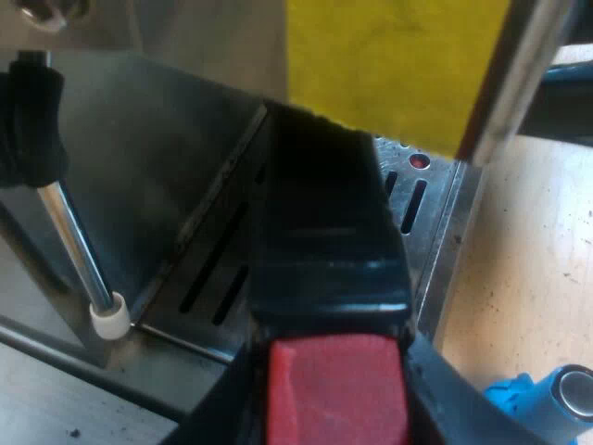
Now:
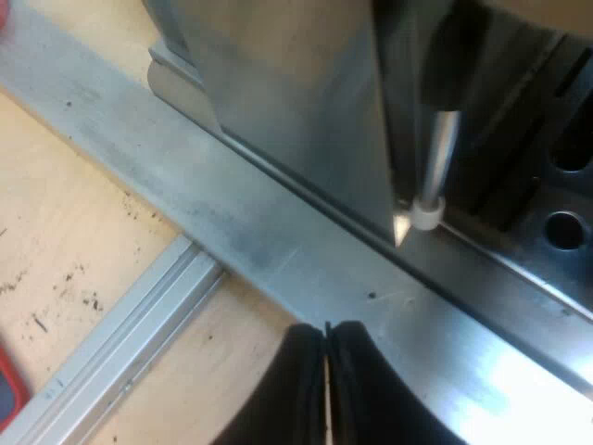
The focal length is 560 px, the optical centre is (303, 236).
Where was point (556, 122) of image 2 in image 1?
[259, 207]
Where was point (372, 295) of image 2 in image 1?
[76, 433]
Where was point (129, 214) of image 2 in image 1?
out of view
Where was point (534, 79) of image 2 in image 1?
[233, 170]
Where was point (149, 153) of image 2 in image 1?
out of view
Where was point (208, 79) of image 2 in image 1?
out of view
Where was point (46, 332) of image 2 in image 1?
out of view
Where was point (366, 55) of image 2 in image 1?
out of view
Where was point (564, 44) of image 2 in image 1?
[258, 136]
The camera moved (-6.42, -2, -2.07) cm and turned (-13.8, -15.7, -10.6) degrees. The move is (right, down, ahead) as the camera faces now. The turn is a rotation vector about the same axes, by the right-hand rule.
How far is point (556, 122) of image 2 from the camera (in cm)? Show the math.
In image 1: (259, 207)
Lens distortion: small
Without the rotation = (259, 207) rotated by (13.8, 15.7, 10.6) degrees = (435, 72)
Shift in x = 435 - 556 = -121 px
Pixels from centre = 435 - 303 = 132 px
Depth = (focal length × move right - pixels from centre × move ahead) / shift = (560 × (-6.42) - 132 × (-2.07)) / (-121) = (-3595.2 - (-273.24)) / (-121) = -3321.96 / (-121) = 27.5 cm
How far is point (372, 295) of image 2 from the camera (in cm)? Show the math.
In image 1: (76, 433)
Lens distortion: small
Without the rotation = (76, 433) rotated by (13.8, 15.7, 10.6) degrees = (230, 256)
Shift in x = 230 - 372 = -142 px
Pixels from centre = 230 - 303 = -73 px
Depth = (focal length × move right - pixels from centre × move ahead) / shift = (560 × (-6.42) - (-73) × (-2.07)) / (-142) = (-3595.2 - 151.11) / (-142) = -3746.31 / (-142) = 26.4 cm
